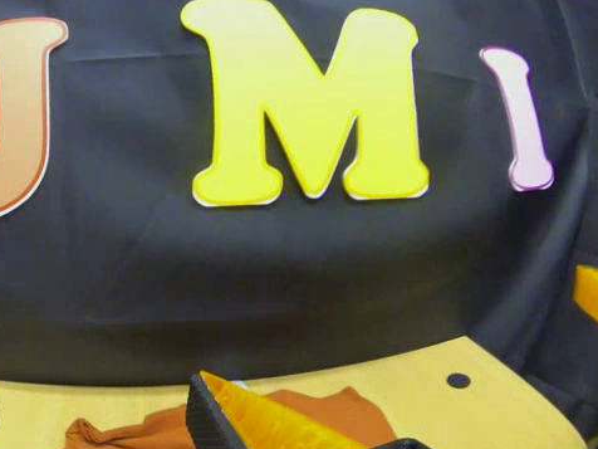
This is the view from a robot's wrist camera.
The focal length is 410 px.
Is point (109,205) in front of point (309,209), as seen from the camera?
yes
Between point (49,164) and point (109,205), what's the distance? A rough figure will do.
About 3 inches apart.
Between point (309,209) and point (10,206), how far is it? A rough figure will do.
14 inches
depth of point (49,164)
A rough figure will do.
Point (49,164) sits about 14 inches away.
Looking at this photo, what's the depth of point (10,206)? A rough figure will do.
Close to 14 inches.
